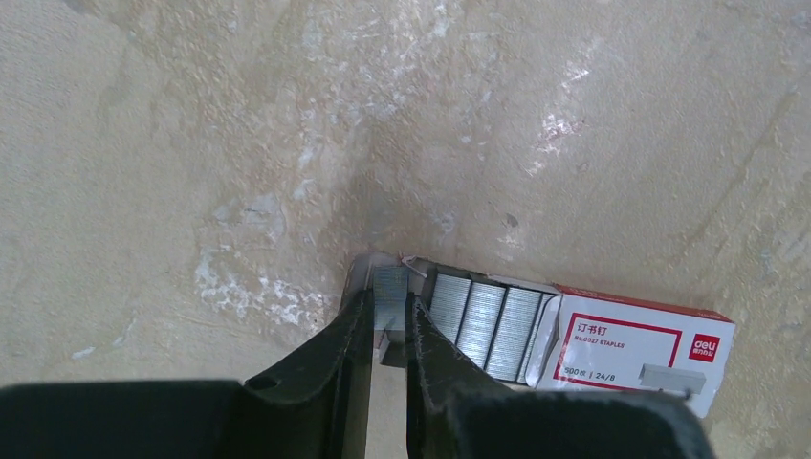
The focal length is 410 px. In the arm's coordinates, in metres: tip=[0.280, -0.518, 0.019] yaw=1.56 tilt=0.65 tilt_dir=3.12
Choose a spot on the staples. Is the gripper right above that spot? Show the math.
Staples: pixel (390, 292)
Going straight down, the gripper lands at: (390, 296)
Error right in the image ~ 0.000 m
Error up in the image ~ 0.003 m
Image right, in the arm's axes = (cos(yaw), sin(yaw)) = (cos(1.56), sin(1.56)) = (0.011, 1.000)
Image up, in the arm's axes = (-sin(yaw), cos(yaw)) = (-1.000, 0.011)
Move = error right * image right + error up * image up = 0.000 * (0.011, 1.000) + 0.003 * (-1.000, 0.011) = (-0.003, 0.000) m
New position = tip + move = (0.280, -0.518) + (-0.003, 0.000) = (0.277, -0.518) m
Length of the move = sqrt((-0.003)**2 + 0.000**2) = 0.003 m
Lined up (within 0.02 m)? 0.003 < 0.02, so yes
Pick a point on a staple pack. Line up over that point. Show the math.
Staple pack: pixel (631, 344)
Going straight down, the gripper lands at: (390, 296)
Error right in the image ~ 0.087 m
Error up in the image ~ -0.015 m
Image right, in the arm's axes = (cos(yaw), sin(yaw)) = (cos(1.56), sin(1.56)) = (0.011, 1.000)
Image up, in the arm's axes = (-sin(yaw), cos(yaw)) = (-1.000, 0.011)
Move = error right * image right + error up * image up = 0.087 * (0.011, 1.000) + (-0.015) * (-1.000, 0.011) = (0.016, 0.087) m
New position = tip + move = (0.280, -0.518) + (0.016, 0.087) = (0.296, -0.431) m
Length of the move = sqrt(0.016**2 + 0.087**2) = 0.088 m
Lined up before the move (within 0.02 m)? 0.088 >= 0.02, so no
